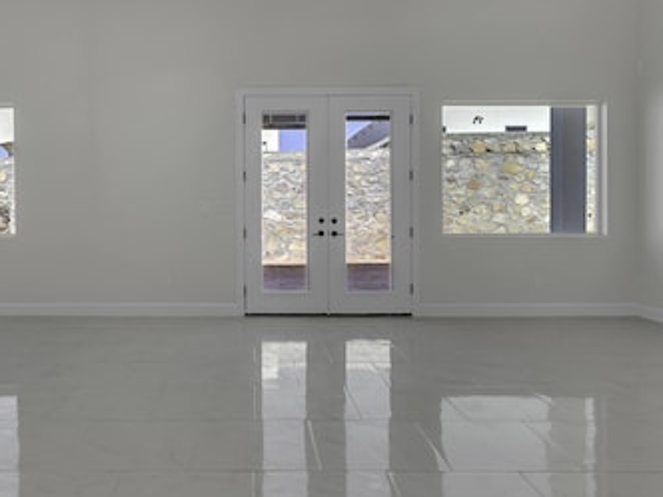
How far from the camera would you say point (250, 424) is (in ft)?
11.1

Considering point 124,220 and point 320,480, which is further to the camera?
point 124,220

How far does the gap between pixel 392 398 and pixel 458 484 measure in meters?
1.24

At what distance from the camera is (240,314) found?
6806 millimetres

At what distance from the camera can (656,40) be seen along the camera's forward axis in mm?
6886

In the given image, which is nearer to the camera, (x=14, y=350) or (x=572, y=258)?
(x=14, y=350)

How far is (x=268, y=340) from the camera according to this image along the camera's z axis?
5645mm

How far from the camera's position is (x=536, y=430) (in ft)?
11.4

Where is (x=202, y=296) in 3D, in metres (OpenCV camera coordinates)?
(-1.46, 0.53, 6.74)

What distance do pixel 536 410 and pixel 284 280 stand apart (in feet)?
11.7

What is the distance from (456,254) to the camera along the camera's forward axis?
23.3 feet

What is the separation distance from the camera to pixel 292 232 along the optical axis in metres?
6.91

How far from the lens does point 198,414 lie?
3536 mm

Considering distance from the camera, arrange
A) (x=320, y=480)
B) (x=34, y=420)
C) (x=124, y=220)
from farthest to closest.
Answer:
1. (x=124, y=220)
2. (x=34, y=420)
3. (x=320, y=480)

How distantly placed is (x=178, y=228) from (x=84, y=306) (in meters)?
1.37

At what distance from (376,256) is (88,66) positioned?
3883mm

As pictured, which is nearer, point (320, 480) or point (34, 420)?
point (320, 480)

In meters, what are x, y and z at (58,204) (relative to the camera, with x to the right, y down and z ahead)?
(-3.07, -0.49, 6.48)

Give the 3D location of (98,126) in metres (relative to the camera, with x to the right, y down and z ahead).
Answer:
(-2.61, -1.37, 6.47)

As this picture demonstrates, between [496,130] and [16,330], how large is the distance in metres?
5.60

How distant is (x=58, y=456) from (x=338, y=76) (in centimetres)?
514

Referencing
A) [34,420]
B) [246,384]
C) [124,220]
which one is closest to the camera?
[34,420]

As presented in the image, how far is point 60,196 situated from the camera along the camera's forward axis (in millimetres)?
6481
